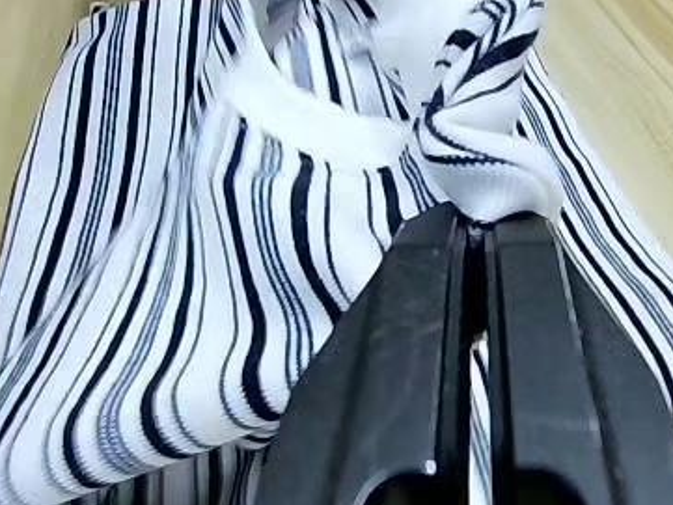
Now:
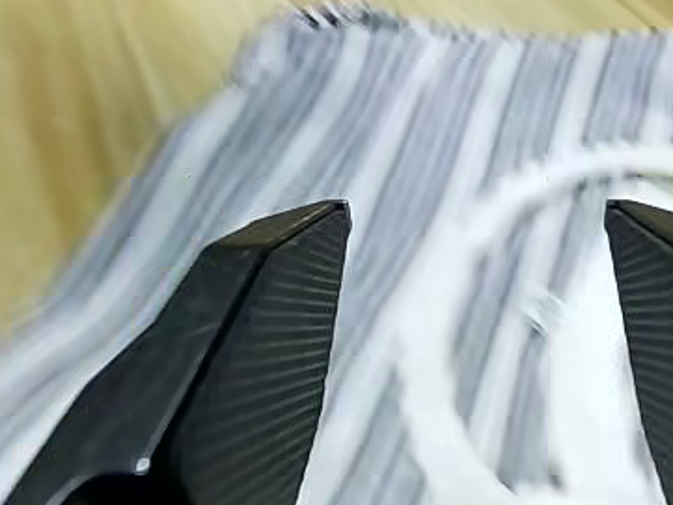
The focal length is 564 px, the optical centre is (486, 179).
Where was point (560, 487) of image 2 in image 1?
hidden
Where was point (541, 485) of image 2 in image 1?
hidden
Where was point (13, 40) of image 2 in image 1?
out of view
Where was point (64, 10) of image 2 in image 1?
out of view
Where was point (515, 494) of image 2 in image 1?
hidden
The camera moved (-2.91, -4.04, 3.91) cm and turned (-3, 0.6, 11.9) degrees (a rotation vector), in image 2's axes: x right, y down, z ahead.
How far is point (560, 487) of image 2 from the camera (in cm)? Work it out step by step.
Same point in image 1: hidden, so can't triangulate
Depth by eye: about 16.4 cm
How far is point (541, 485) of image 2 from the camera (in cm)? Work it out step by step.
Same point in image 1: hidden, so can't triangulate
Depth by eye: about 16.4 cm
